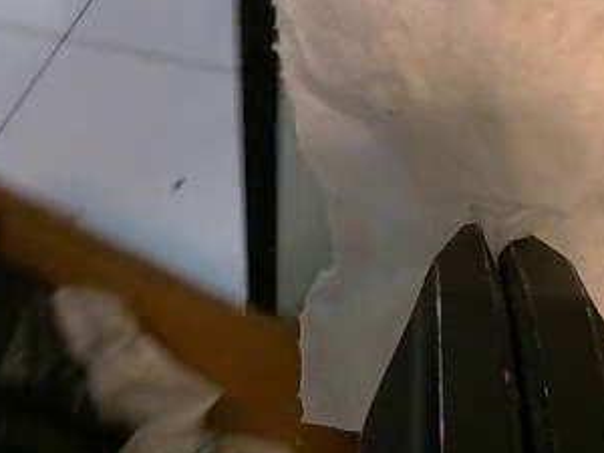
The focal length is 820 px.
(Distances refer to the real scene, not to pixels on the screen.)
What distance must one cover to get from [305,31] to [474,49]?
2.5 cm

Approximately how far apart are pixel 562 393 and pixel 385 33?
0.172 ft

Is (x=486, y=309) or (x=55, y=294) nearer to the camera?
(x=486, y=309)

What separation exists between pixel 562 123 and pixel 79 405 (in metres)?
0.60

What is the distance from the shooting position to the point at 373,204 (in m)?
0.12

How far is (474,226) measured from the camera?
9.2 cm

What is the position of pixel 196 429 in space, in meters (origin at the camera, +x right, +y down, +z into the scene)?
(-0.077, 0.153, 0.656)

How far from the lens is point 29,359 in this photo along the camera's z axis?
0.64 meters

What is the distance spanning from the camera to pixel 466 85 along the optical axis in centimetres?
10.1

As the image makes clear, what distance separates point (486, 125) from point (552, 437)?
45 millimetres

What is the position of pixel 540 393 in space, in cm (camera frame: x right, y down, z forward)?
(2.1, 1.5, 7.2)

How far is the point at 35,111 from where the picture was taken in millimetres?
1072

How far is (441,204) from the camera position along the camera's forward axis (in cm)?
10.8

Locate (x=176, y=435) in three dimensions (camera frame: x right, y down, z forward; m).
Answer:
(-0.091, 0.154, 0.647)

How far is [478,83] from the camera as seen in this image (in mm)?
100

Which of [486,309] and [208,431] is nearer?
[486,309]

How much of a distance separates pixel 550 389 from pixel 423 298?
1.9 cm

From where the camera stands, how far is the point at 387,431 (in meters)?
0.08

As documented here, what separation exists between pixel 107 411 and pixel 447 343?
1.988 feet

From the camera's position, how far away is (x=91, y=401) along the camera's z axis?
0.65 m
